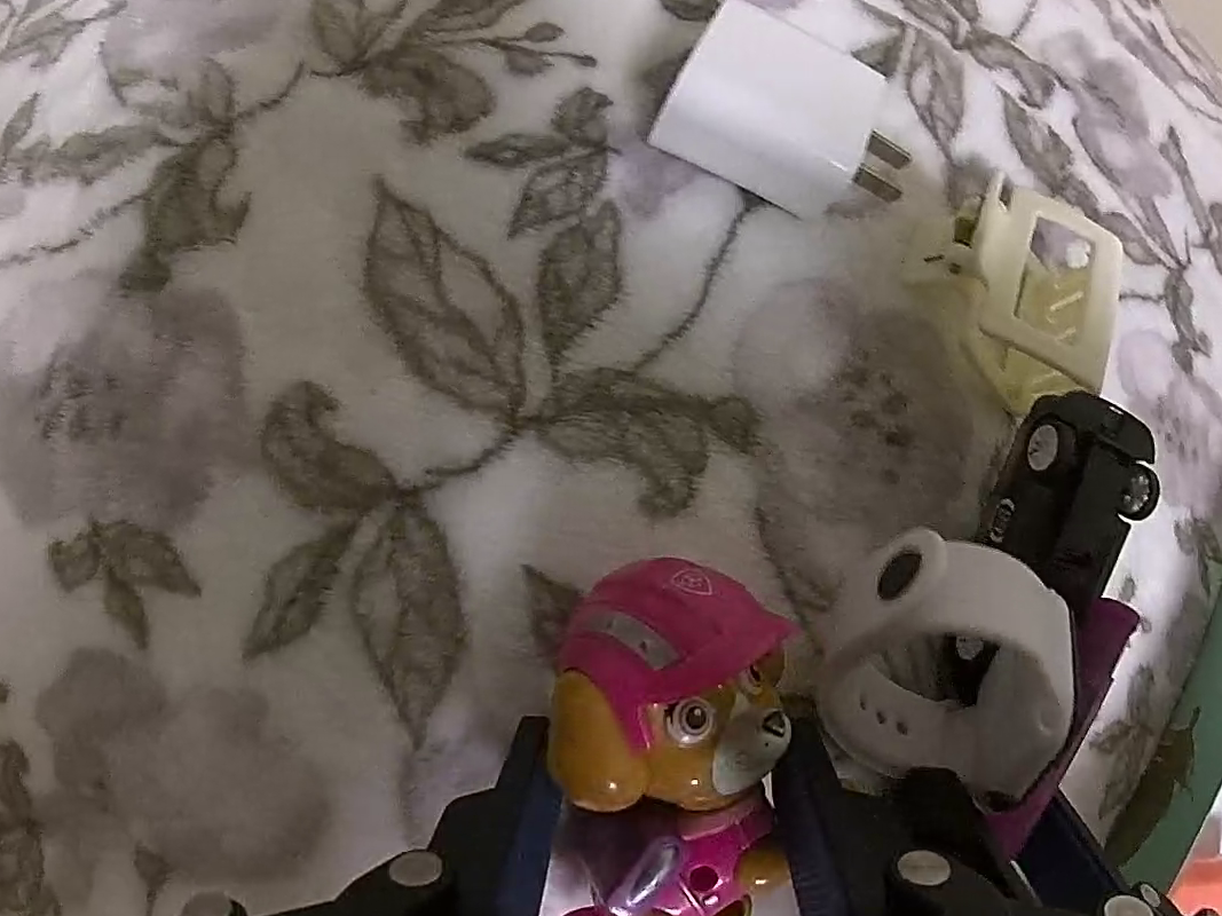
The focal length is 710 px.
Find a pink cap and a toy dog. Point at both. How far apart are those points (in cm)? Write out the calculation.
Pink cap: pixel (660, 631), depth ≈ 10.0 cm
Toy dog: pixel (665, 719), depth ≈ 10.0 cm
Gap in the image plane ≈ 1.3 cm
Depth gap = 10.0 − 10.0 = 0.0 cm
Straight-line distance = √(gap in the image plane² + depth gap²) = √(1.3² + 0.0²) = 1.3 cm
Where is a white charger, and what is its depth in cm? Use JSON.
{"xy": [767, 109], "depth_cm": 12.0}
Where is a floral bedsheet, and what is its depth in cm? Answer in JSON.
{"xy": [239, 306], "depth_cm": 11.5}
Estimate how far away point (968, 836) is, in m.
0.10
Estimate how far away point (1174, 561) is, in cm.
17.6
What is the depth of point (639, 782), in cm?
10.0
